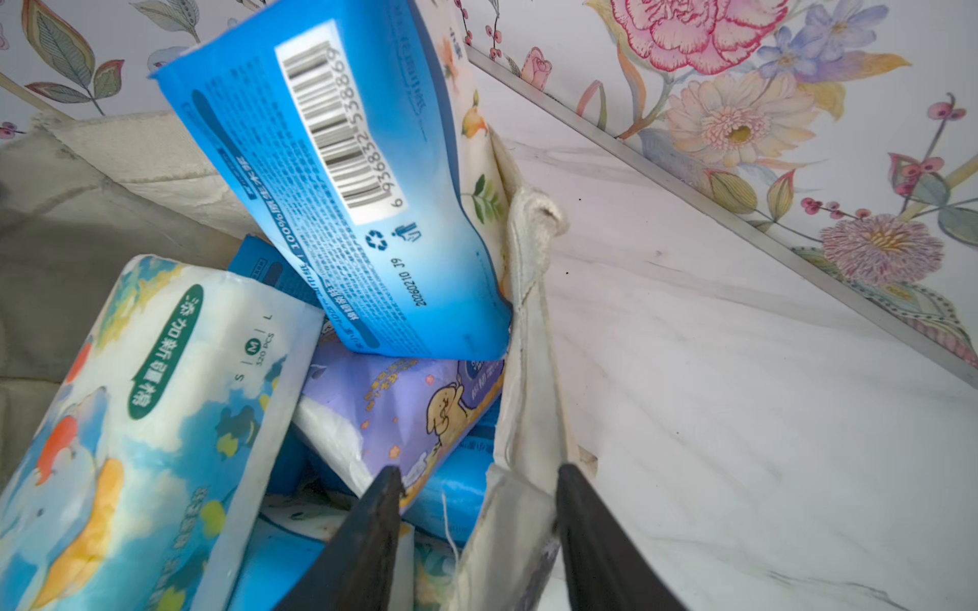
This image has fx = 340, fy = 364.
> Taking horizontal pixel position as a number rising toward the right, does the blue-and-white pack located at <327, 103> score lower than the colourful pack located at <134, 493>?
No
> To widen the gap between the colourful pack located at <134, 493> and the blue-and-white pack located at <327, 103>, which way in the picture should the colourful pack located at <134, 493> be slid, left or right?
Left
